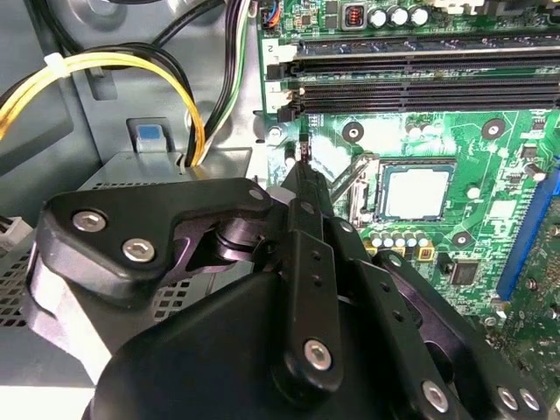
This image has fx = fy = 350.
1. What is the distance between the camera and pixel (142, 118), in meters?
0.207 meters
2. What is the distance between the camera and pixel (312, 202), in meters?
0.130 meters
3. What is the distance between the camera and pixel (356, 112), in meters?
0.183 meters
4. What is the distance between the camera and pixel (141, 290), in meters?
0.068 meters
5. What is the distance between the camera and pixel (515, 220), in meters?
0.217 meters
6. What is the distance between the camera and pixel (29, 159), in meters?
0.166 meters
